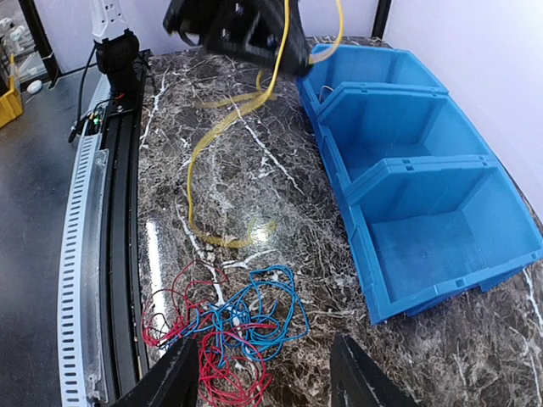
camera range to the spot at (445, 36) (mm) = 558
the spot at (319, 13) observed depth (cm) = 73.5
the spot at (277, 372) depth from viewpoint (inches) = 11.1
